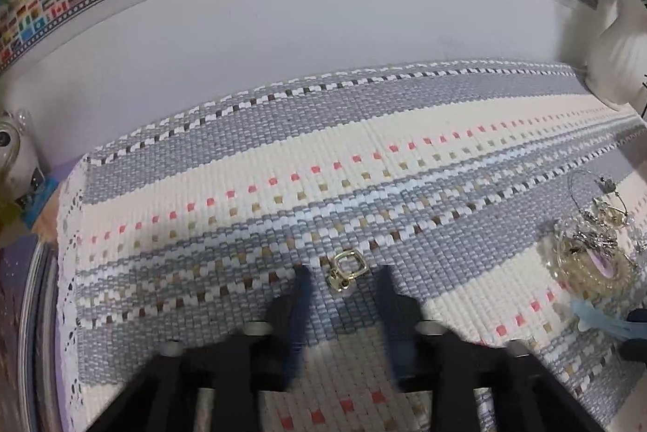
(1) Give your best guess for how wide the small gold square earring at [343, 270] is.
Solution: 15 mm.
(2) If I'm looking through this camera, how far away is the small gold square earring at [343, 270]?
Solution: 133 mm.
